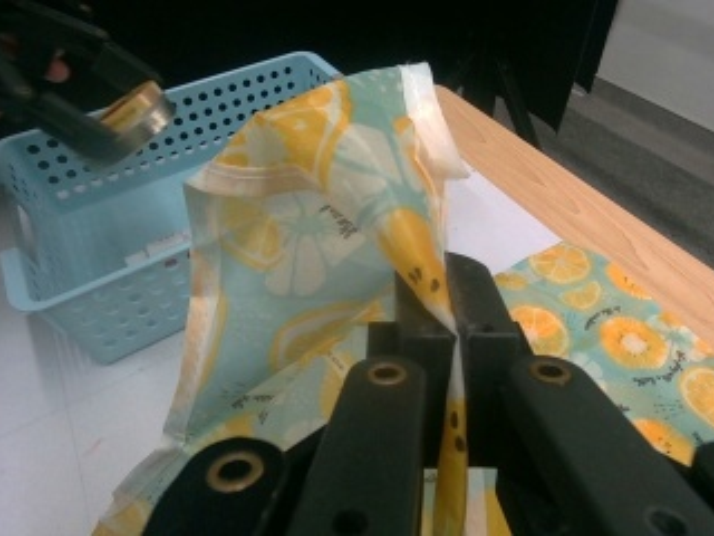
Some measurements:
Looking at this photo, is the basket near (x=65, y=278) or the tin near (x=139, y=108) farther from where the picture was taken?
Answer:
The basket
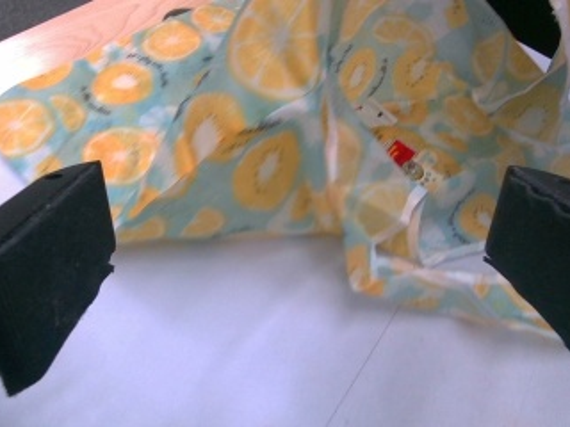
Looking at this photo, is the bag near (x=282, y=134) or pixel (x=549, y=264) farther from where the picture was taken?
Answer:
The bag near (x=282, y=134)
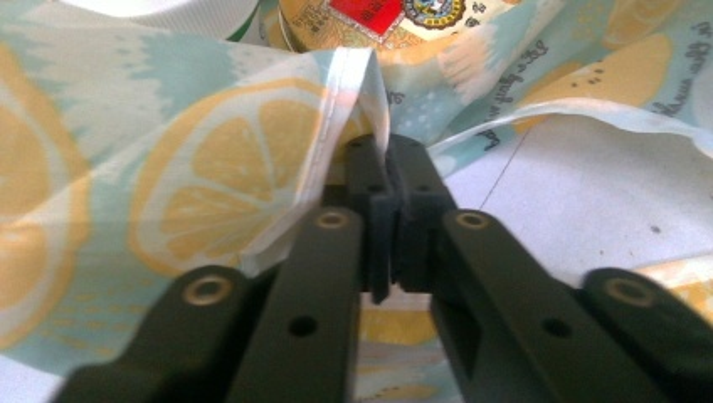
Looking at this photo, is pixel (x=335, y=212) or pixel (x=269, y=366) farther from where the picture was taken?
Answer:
Pixel (x=335, y=212)
